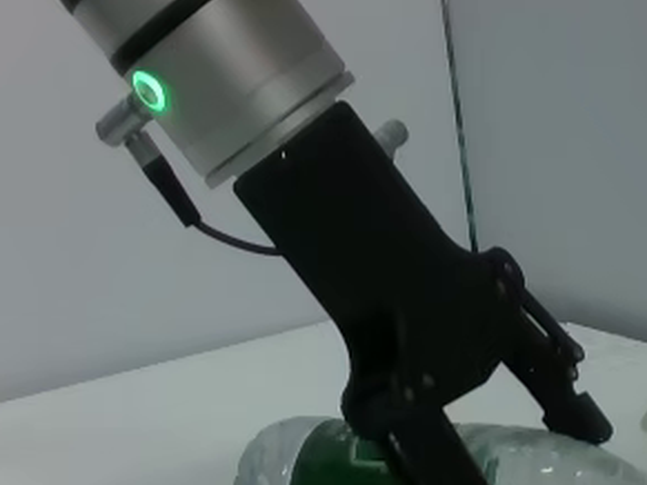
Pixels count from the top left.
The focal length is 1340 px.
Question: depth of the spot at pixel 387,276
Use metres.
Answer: 0.389 metres

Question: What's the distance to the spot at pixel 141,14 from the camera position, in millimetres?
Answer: 383 millimetres

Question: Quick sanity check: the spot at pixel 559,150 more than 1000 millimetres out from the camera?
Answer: No

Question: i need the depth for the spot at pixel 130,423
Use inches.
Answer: 29.2 inches

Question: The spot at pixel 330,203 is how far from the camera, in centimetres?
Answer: 38.6 centimetres

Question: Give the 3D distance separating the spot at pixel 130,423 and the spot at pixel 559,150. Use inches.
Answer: 11.8 inches

